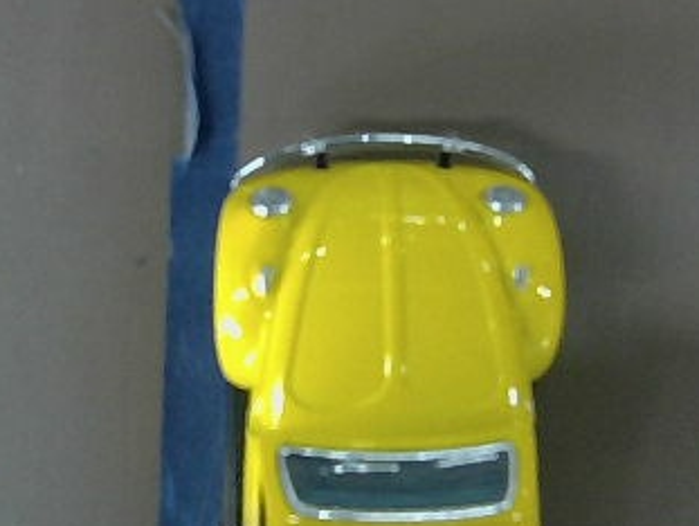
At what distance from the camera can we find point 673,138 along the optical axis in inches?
6.28

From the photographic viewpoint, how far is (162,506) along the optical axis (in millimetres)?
165

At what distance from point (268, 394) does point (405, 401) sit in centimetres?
1.7

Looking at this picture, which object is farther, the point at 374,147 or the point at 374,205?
the point at 374,147

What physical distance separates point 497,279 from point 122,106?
6.2cm

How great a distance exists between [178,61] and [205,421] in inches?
2.19

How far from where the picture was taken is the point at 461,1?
0.154m

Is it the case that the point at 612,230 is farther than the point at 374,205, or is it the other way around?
the point at 612,230

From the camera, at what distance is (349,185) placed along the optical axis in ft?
0.446

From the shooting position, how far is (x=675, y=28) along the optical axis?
0.157 m

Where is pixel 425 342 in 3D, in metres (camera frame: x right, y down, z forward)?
(0.009, 0.010, 0.131)

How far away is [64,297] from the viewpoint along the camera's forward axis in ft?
0.520

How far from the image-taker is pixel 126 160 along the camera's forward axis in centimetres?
15.5

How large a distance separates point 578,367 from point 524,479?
0.039 meters

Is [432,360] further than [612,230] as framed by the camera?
No

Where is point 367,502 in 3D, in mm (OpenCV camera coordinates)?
(2, 29, 127)

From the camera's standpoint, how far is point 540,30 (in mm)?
156

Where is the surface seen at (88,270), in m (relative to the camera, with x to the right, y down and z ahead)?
(-0.040, 0.001, 0.158)

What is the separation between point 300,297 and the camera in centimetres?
13.1

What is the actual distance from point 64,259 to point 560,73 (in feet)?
0.263
